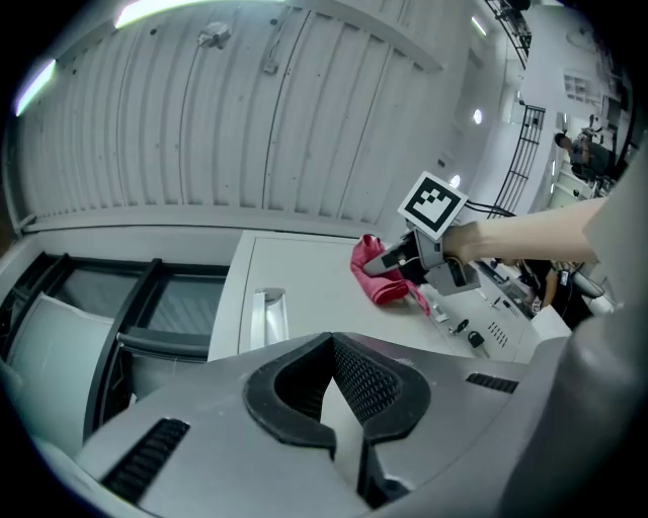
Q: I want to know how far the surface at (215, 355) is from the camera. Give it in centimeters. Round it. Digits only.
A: 12
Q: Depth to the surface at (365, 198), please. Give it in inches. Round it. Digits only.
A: 58
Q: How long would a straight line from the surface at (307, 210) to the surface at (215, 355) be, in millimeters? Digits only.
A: 1407
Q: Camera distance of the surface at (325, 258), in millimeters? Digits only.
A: 303
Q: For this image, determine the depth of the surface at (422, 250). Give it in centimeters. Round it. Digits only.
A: 18
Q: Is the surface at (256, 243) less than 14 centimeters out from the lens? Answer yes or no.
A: No.
